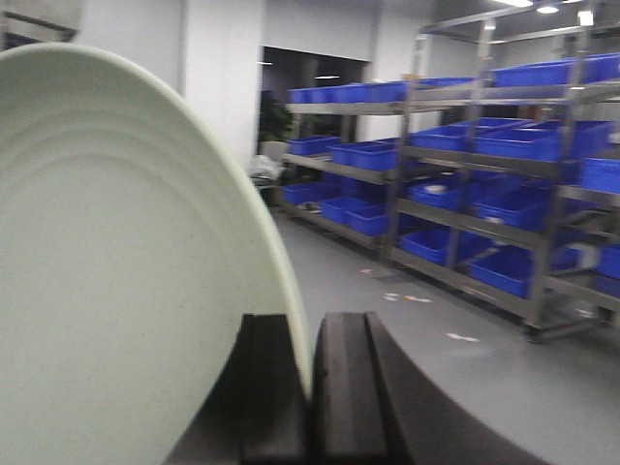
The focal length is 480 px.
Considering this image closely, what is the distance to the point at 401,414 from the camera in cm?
7.4

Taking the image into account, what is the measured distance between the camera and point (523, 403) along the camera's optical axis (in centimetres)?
187.4

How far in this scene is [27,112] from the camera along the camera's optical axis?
17.7 cm

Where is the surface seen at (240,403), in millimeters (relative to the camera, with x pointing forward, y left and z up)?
(83, 12, -32)

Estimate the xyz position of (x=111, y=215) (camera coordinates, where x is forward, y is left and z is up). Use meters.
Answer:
(0.168, 0.069, 0.000)

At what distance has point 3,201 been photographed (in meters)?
0.189

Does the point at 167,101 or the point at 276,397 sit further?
the point at 167,101

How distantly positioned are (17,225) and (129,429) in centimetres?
9.0

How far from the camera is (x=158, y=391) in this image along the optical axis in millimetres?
155

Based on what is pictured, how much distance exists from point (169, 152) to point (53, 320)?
3.18 inches

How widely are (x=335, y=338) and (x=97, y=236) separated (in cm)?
11.0

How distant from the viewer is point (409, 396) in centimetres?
8.0

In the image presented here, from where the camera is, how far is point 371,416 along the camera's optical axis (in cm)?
8.0

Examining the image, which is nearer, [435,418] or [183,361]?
[435,418]

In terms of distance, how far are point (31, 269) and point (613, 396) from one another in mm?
2298

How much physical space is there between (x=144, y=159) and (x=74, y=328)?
6.8 centimetres

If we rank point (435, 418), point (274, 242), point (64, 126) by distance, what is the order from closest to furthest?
point (435, 418) < point (274, 242) < point (64, 126)

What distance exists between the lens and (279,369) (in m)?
0.092

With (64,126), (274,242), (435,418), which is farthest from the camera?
(64,126)

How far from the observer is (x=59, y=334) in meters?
0.175

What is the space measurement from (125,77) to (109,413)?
110 millimetres

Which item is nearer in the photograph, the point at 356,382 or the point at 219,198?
the point at 356,382

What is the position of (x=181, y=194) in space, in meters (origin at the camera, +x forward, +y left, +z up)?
(0.153, 0.041, 0.007)
